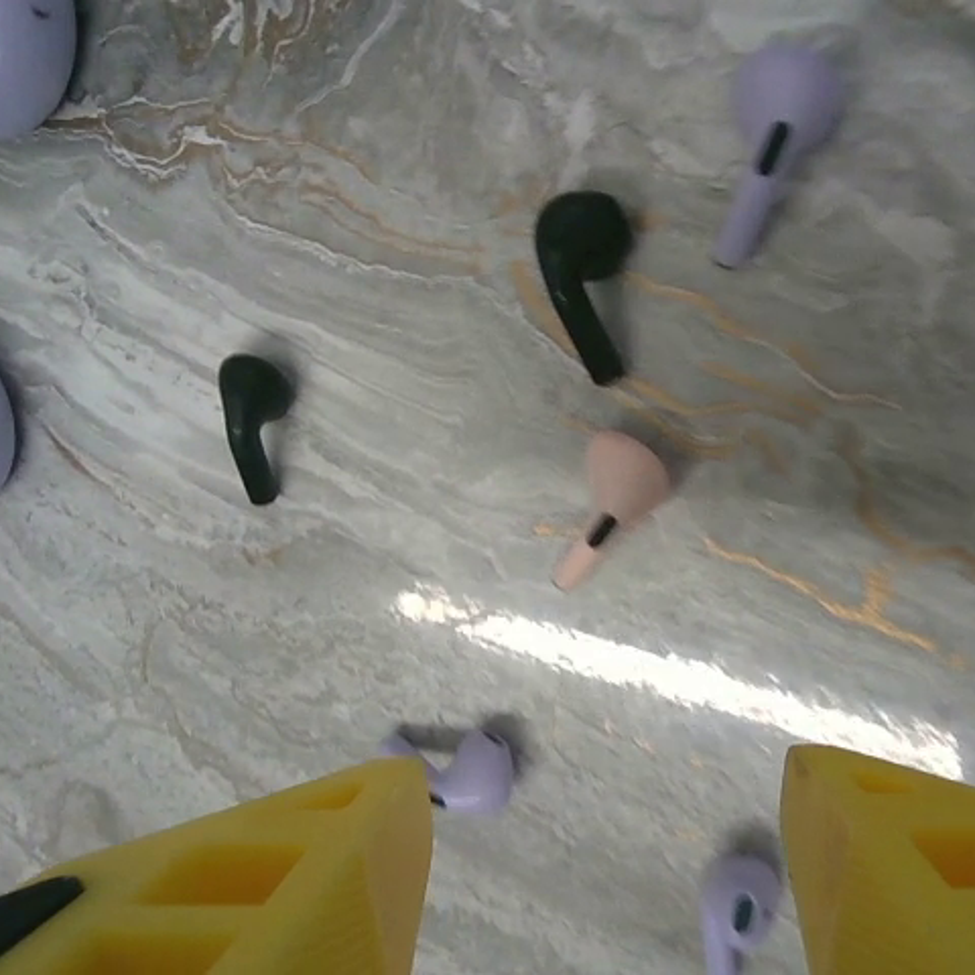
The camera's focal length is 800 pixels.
the smooth pale pink earbud at (626, 476) ahead of fingertips along the tool axis: 5.9 centimeters
TCP to the lavender earbud at (789, 92) along tool axis: 6.1 centimeters
end effector advance needed to reach the black earbud at (581, 228): 6.9 centimeters
